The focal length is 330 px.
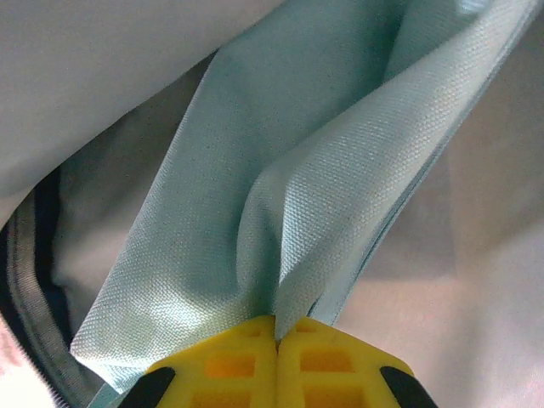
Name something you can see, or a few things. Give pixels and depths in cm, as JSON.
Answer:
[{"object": "pale green cloth", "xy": [340, 187], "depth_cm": 8.3}]

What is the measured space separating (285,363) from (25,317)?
5.43 inches

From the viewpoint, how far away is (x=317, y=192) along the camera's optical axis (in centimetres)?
8.3

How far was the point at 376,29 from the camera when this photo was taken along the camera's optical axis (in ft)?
0.383

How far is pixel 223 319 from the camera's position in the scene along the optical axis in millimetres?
91

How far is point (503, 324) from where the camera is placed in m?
0.124

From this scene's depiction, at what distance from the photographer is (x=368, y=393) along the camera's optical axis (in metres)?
0.057

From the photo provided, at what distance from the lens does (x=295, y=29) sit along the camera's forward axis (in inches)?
4.71

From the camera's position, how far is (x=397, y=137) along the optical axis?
0.084 meters

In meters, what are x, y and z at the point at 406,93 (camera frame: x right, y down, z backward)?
(0.035, -0.029, -0.087)

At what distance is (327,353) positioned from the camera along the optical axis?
0.234 ft

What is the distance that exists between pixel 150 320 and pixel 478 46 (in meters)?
0.115

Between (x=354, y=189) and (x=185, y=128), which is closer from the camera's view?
(x=354, y=189)

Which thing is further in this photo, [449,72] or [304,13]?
[304,13]

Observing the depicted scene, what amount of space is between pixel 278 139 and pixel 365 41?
1.86 inches

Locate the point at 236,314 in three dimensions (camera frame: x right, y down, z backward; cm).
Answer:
(-1.0, 3.0, -9.1)

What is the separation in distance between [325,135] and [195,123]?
0.049m
